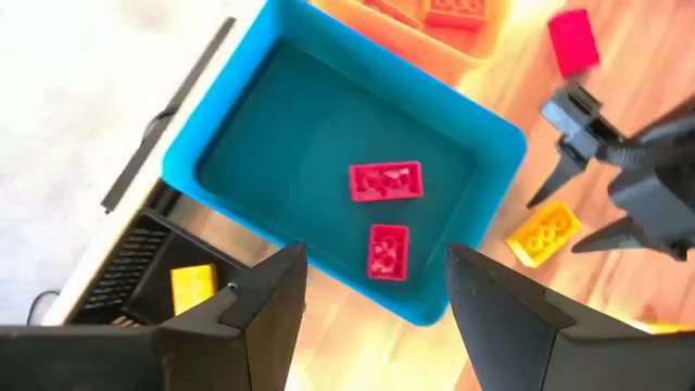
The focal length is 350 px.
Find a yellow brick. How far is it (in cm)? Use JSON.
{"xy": [194, 288], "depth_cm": 30.6}
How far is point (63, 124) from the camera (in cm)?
117.9
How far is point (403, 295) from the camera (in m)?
0.340
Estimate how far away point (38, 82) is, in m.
1.186
